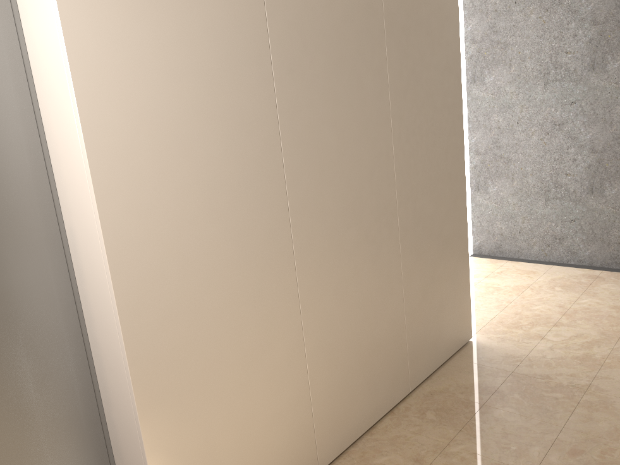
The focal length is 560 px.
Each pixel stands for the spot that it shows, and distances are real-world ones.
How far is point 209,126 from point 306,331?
0.97 metres

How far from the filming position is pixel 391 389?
296cm

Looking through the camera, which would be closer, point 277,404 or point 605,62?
point 277,404

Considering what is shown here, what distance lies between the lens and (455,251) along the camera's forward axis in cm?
341

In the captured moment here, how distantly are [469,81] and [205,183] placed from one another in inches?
153

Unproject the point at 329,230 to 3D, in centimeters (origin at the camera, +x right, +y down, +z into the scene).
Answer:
(9, -1, 246)

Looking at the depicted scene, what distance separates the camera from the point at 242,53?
6.57 ft

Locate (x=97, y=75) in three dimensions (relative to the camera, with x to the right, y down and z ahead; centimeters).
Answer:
(-60, -45, 160)

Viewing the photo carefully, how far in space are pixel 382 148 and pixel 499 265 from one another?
112 inches

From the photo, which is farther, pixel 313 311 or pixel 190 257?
pixel 313 311

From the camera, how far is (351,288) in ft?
8.59

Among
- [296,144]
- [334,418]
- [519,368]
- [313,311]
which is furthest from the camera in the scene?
[519,368]

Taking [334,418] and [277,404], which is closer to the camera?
[277,404]

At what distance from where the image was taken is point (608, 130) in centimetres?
449

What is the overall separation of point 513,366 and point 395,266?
3.46 feet

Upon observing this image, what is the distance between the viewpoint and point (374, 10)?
2.59 m

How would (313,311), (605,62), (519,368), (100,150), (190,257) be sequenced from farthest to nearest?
(605,62), (519,368), (313,311), (190,257), (100,150)

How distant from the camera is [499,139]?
508 cm

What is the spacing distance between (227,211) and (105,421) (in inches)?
33.0

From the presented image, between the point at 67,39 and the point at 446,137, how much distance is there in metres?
2.22

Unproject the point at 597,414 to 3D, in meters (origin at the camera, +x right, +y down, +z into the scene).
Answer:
(1.42, 0.90, 2.75)

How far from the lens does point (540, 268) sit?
193 inches

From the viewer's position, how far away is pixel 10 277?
1.64 meters
